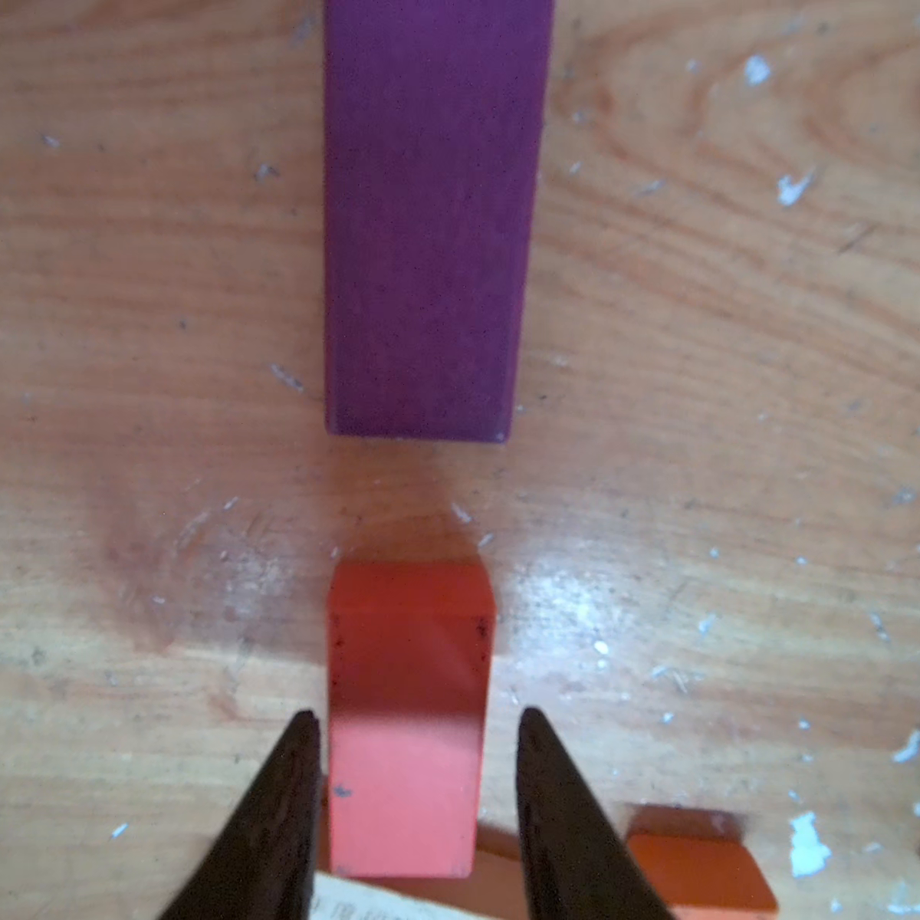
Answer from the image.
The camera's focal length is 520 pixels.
Can the hand, opened 0.04 metres, get around the red block? Reply YES or NO. YES.
Can you tell how far the red block is from the camera? In meters, please. 0.089 metres.
